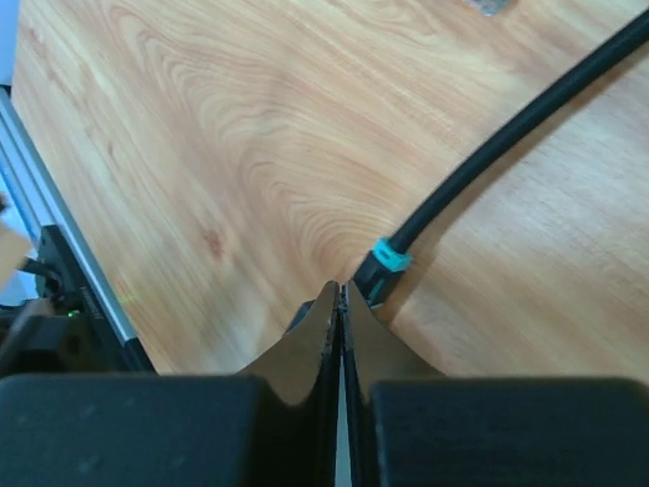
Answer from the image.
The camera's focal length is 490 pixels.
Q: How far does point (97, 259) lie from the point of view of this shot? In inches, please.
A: 14.2 inches
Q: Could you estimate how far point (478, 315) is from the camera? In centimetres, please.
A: 14.7 centimetres
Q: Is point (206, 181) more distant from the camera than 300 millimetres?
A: no
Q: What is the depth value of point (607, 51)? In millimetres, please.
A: 109 millimetres
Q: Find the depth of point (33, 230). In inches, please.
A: 18.1 inches
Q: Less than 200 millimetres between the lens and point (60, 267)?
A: no
